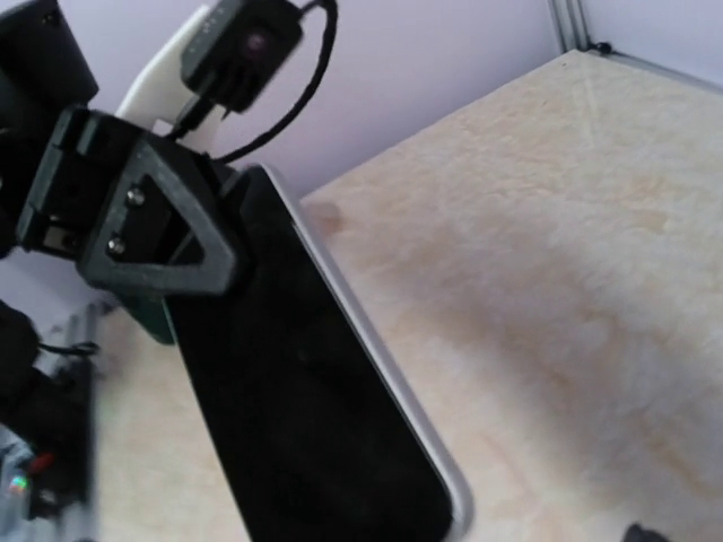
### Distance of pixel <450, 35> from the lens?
71.2 centimetres

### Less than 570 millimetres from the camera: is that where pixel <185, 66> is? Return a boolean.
True

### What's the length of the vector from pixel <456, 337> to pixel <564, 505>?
15.8 centimetres

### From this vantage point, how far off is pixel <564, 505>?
30.0 centimetres

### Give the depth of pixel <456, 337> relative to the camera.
42.9 centimetres

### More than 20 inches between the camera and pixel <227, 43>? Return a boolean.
False

